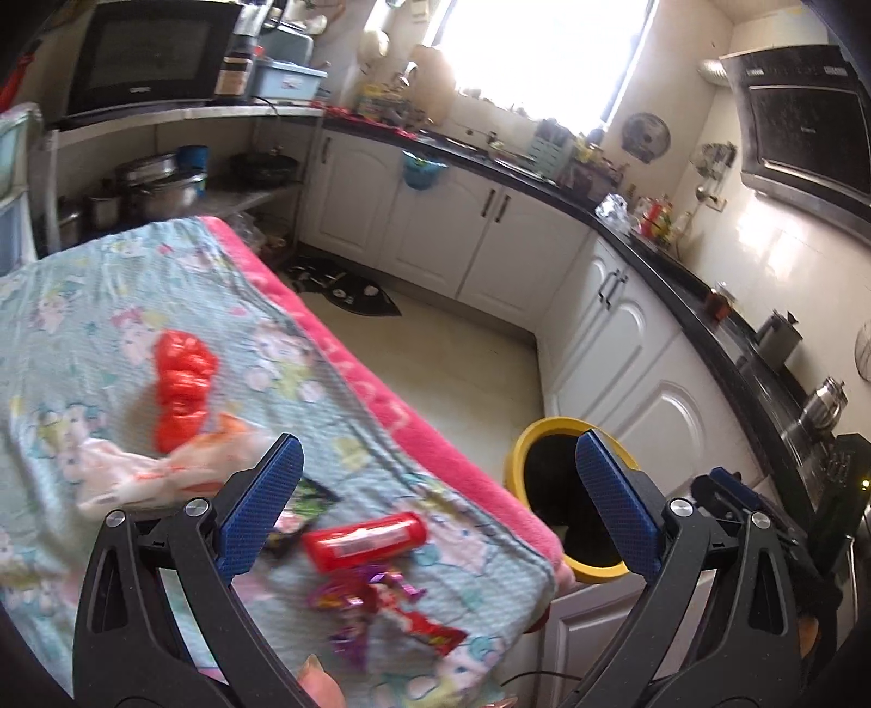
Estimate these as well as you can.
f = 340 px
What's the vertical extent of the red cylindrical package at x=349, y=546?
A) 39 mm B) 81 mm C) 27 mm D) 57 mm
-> A
